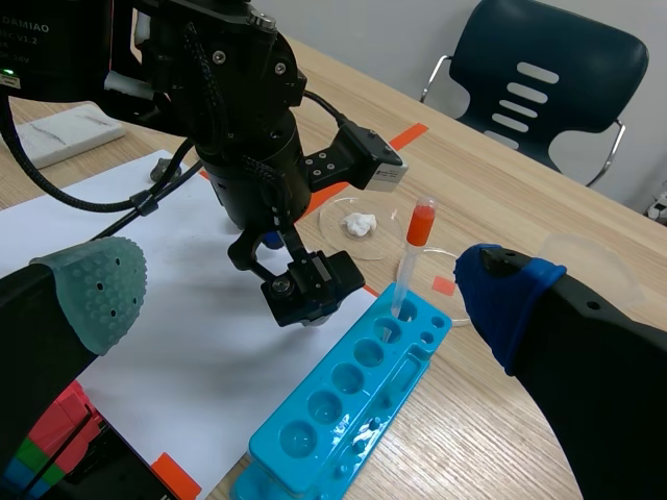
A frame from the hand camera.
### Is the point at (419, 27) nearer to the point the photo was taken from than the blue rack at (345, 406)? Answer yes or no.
no

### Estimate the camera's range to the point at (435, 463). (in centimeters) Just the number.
28.1

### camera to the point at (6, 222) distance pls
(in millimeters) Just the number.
349

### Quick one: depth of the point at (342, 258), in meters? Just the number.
0.269

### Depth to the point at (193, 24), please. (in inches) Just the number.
6.1

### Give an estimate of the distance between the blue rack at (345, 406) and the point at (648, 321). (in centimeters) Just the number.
37.0

